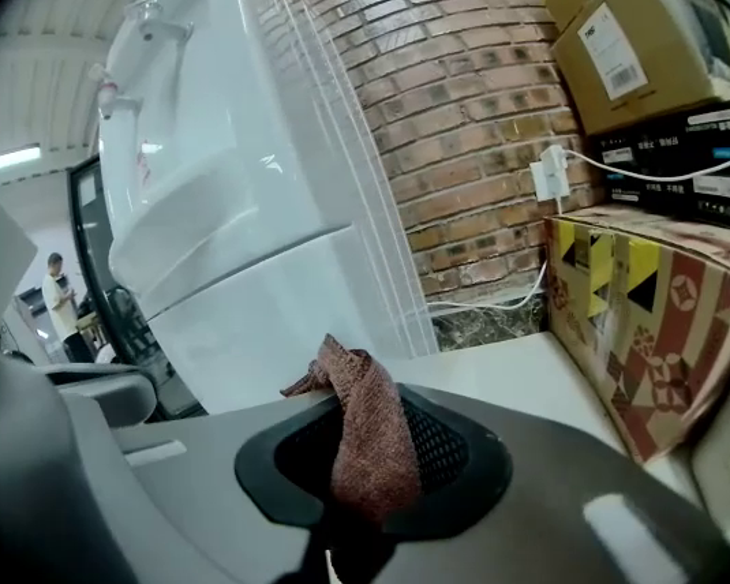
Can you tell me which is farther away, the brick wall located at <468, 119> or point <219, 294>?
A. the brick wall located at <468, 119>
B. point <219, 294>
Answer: A
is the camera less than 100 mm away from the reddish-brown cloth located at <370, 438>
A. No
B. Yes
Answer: B
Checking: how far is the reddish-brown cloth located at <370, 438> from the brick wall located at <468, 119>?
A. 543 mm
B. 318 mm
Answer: A
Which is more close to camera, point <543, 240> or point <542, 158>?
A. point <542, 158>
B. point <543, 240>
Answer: A
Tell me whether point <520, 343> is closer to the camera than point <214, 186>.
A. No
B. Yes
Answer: A
